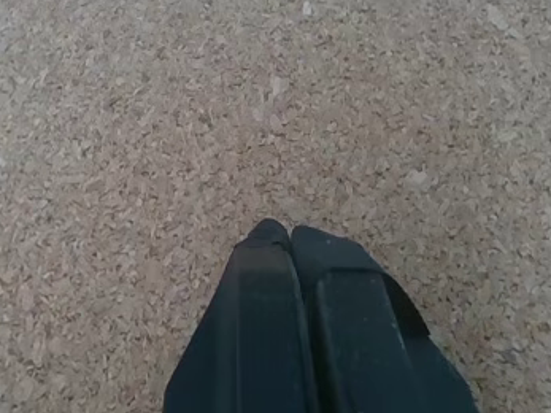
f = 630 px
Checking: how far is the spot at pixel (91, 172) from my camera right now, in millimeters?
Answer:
122
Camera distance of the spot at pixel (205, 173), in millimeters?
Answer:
118
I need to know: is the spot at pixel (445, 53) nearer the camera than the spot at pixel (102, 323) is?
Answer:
No
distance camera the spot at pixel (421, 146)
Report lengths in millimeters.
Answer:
116
